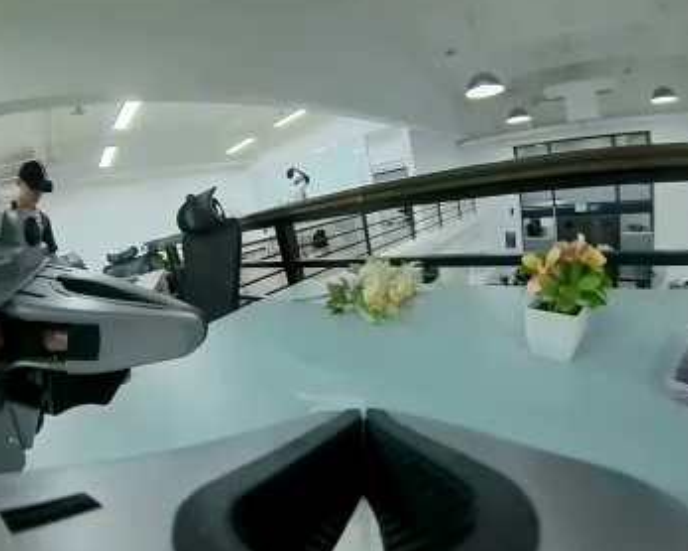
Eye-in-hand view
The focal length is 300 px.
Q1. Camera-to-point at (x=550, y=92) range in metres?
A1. 4.14

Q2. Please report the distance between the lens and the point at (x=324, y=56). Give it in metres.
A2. 2.88

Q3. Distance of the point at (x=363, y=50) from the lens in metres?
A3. 3.17

